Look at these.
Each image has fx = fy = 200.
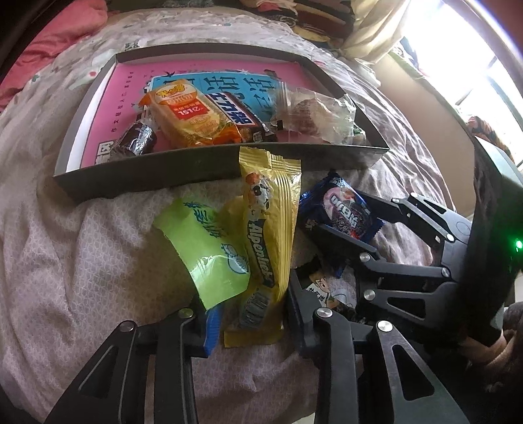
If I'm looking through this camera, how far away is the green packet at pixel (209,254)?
8.9 cm
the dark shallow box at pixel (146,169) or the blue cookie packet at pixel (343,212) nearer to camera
the dark shallow box
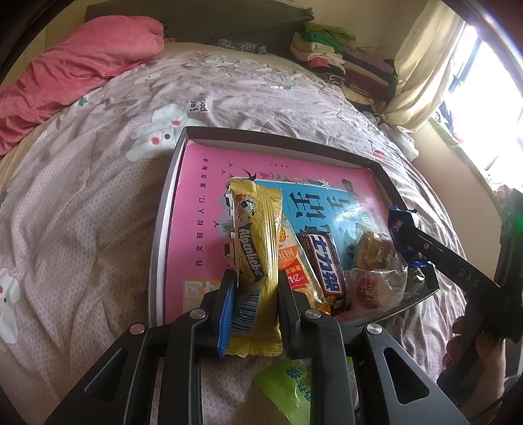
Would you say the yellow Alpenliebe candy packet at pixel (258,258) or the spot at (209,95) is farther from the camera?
the spot at (209,95)
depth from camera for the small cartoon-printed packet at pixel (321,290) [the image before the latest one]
11.8 cm
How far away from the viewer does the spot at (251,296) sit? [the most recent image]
10.1 cm
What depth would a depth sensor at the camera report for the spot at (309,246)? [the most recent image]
16.6 cm
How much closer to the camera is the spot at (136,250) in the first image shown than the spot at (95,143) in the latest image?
9.1 cm
